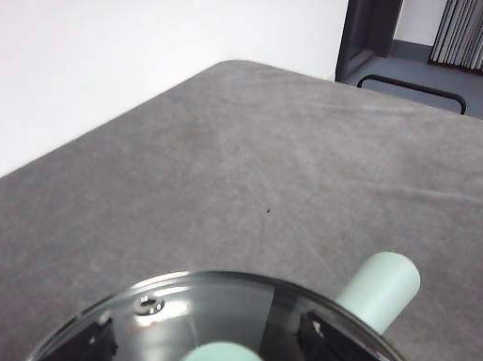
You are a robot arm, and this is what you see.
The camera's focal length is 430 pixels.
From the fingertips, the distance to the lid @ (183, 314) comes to 7.4 cm.
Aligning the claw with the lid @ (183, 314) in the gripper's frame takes 1.2 cm to the left and 3.6 cm down.
